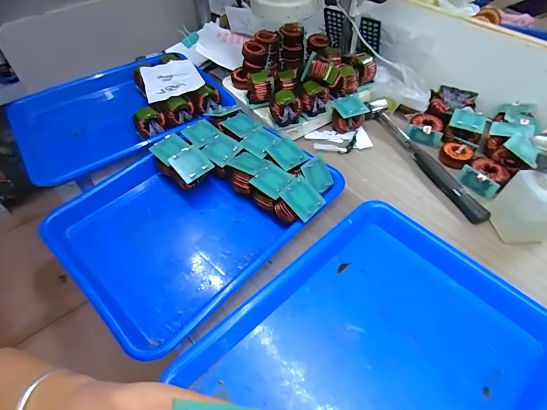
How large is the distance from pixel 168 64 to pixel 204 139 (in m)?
0.227

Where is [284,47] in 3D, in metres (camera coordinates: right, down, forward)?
(0.019, -0.288, 0.591)

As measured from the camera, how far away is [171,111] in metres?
0.519

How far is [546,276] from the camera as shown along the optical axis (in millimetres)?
394

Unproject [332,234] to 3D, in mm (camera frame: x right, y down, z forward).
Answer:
(70, 35, 394)

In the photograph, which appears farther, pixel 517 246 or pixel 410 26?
pixel 410 26

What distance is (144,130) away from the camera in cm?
51.2

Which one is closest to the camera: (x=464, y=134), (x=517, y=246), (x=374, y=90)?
(x=517, y=246)

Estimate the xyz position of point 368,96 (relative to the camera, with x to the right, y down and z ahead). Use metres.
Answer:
(0.169, -0.195, 0.585)

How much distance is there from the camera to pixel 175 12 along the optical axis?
70.7 cm

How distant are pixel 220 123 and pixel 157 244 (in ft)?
0.676

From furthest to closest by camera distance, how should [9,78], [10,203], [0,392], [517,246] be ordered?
[10,203] → [9,78] → [517,246] → [0,392]

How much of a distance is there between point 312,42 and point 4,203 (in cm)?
145.3

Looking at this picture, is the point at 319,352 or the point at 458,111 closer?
the point at 319,352

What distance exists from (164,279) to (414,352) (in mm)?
282

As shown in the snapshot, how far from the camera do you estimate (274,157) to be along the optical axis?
45.1cm

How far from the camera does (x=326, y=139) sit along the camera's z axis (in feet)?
1.769

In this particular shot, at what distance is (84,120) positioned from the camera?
2.064 ft

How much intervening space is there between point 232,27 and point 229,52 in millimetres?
99

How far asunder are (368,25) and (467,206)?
386 mm

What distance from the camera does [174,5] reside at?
68.9cm

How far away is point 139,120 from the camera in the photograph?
1.632 ft
